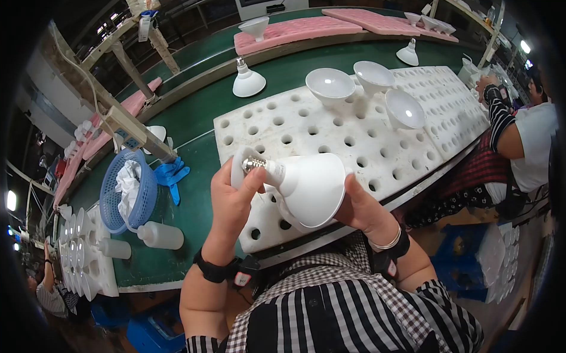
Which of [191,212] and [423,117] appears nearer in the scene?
[423,117]

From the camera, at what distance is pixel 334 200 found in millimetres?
227

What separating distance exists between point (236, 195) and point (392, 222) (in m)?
0.237

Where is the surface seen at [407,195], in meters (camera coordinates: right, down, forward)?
(0.312, 0.049, 0.382)

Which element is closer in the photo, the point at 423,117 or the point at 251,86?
the point at 423,117

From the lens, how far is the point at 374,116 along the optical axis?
0.429 metres

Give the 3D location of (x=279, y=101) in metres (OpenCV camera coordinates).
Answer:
(-0.011, -0.207, 0.479)

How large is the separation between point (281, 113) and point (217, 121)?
0.179 m

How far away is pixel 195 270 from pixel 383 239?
31.2 centimetres

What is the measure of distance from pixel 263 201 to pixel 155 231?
25.5cm

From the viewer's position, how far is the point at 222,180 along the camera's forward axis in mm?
230

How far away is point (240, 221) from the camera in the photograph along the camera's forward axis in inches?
9.14

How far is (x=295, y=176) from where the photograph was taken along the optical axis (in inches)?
9.39

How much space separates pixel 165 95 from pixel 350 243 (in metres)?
0.854

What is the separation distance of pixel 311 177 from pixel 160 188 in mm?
483

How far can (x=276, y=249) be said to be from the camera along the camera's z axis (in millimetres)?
379

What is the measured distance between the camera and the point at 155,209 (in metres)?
0.452

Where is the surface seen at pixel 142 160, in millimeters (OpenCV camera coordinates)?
(-387, -44, 394)

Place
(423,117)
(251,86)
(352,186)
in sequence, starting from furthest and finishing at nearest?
(251,86)
(423,117)
(352,186)

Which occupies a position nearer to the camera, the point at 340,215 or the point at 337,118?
the point at 340,215

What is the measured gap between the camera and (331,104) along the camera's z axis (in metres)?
0.441

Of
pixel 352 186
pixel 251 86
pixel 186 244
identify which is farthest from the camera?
pixel 251 86

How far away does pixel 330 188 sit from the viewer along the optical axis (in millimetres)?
225
